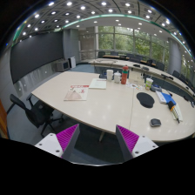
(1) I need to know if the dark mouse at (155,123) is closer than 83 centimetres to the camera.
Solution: Yep.
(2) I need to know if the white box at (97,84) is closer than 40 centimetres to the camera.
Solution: Nope.
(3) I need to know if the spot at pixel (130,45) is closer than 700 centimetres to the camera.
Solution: Yep.
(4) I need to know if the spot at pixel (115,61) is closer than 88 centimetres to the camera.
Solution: Nope.
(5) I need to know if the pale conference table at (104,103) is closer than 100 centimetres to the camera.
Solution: Yep.
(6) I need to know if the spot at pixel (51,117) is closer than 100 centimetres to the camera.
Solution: Nope.
